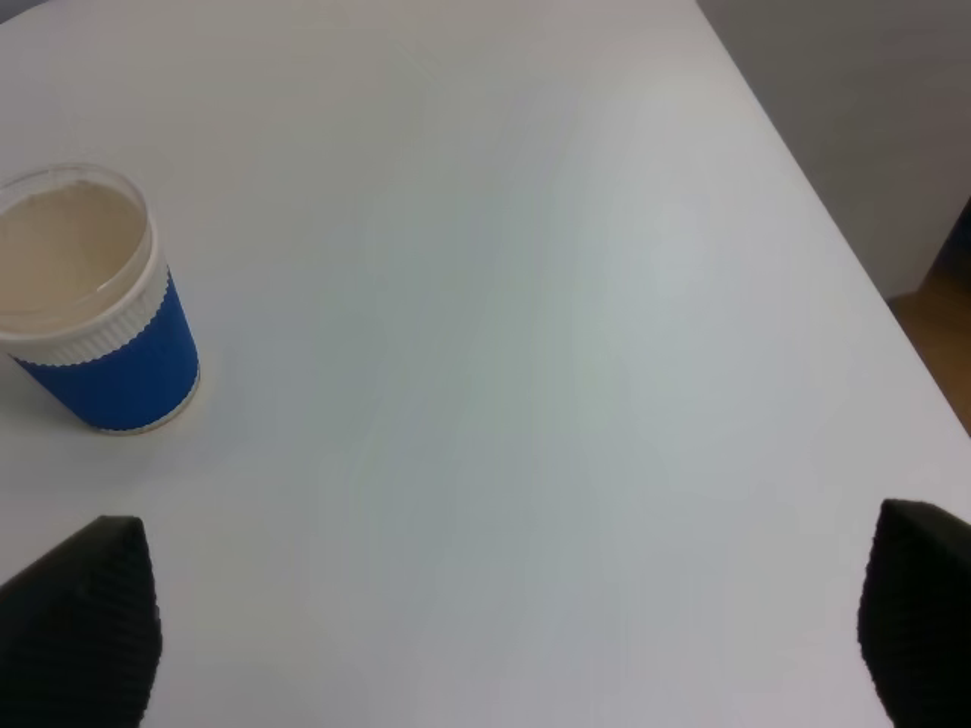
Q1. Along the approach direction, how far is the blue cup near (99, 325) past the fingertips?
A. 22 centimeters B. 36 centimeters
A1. A.

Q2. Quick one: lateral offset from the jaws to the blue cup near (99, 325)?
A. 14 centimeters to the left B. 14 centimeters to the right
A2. A.

